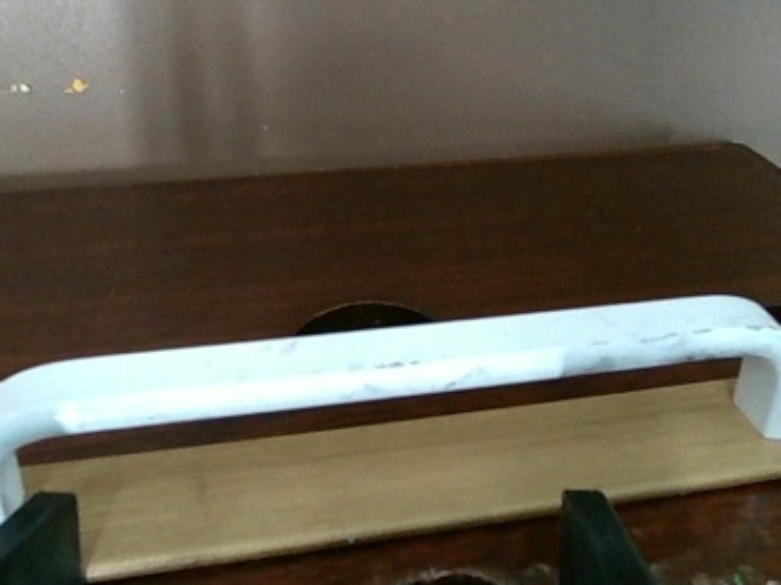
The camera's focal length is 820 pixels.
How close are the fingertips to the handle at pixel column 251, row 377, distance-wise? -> about 4.2 centimetres
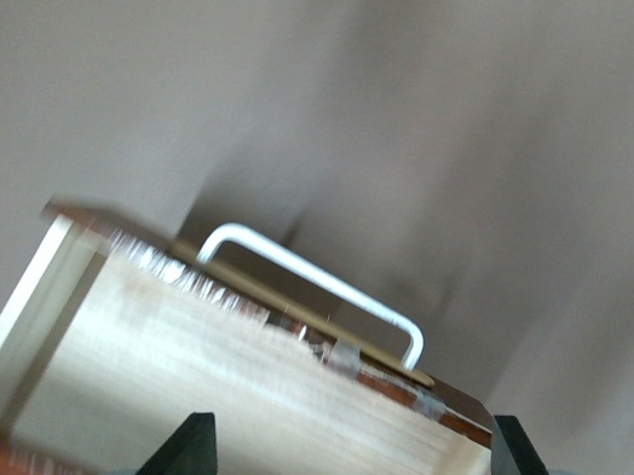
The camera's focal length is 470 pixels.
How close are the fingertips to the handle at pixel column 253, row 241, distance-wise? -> about 23.4 centimetres
